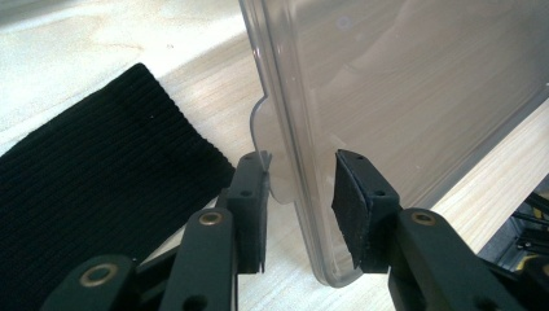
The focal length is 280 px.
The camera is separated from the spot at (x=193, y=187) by 0.139 m.
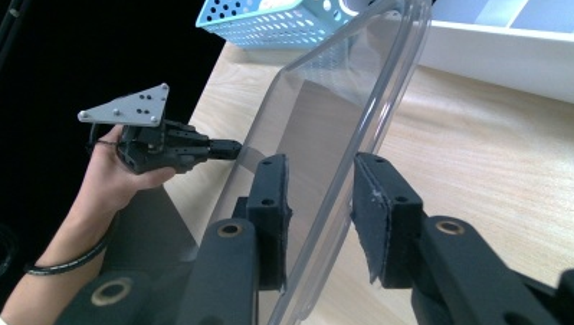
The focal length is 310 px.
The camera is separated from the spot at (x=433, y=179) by 0.212 m.
